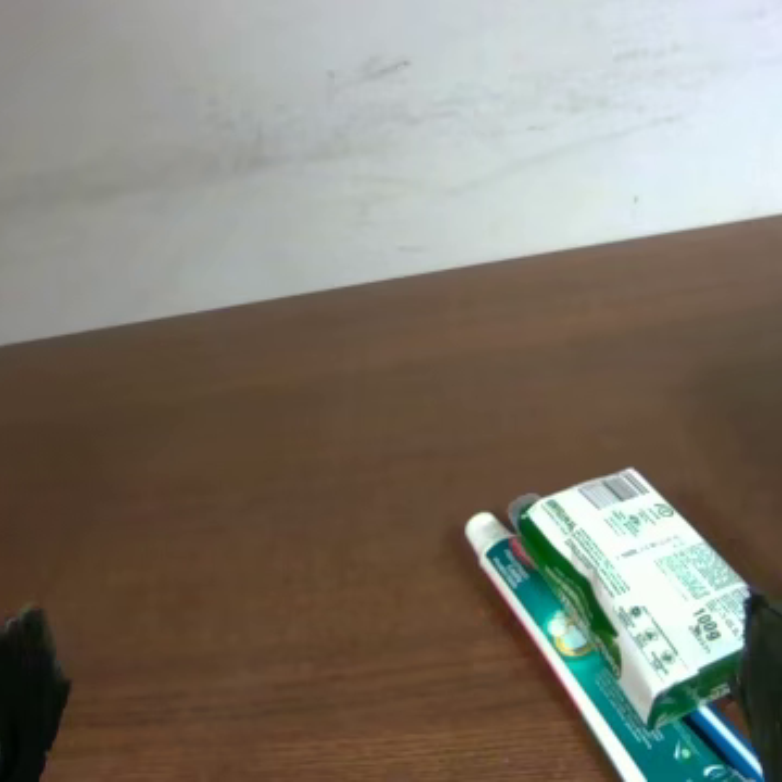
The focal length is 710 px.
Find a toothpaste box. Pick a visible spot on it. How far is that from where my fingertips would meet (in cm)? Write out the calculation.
Where the fingertips would meet: at (399, 642), depth ≈ 9.5 cm
Toothpaste box: at (648, 587), depth ≈ 24.2 cm
Ahead = object depth - fingertip depth = 24.2 - 9.5 = 14.7 cm
Right of the fingertips ≈ 8.4 cm
Down from the fingertips ≈ 3.4 cm
Straight-line distance = sqrt(ahead^2 + right^2 + down^2) = sqrt(14.7^2 + 8.4^2 + 3.4^2) = 17.3 cm
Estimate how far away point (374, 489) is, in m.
0.39
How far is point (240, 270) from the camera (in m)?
0.63
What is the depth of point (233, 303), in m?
0.65
